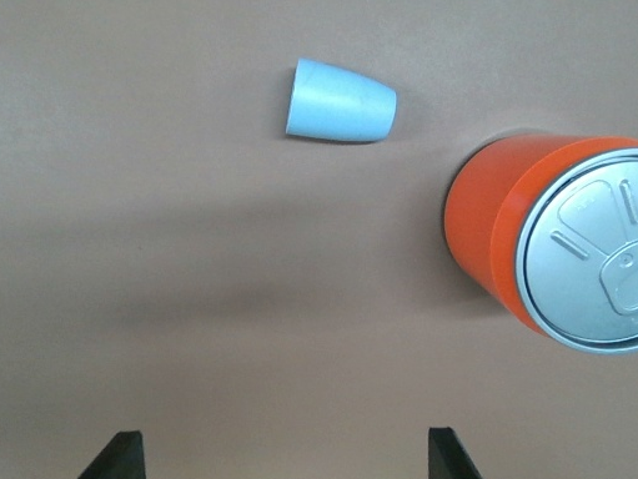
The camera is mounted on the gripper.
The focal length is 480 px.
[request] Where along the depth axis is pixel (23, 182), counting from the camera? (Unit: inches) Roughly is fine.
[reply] 23 inches.
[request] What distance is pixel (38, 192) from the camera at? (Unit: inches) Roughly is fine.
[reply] 23 inches.
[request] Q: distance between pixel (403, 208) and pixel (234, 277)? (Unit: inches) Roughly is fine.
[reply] 9 inches.
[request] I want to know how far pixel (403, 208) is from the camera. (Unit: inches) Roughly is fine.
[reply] 22 inches.
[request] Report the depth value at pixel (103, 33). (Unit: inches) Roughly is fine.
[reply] 21 inches.
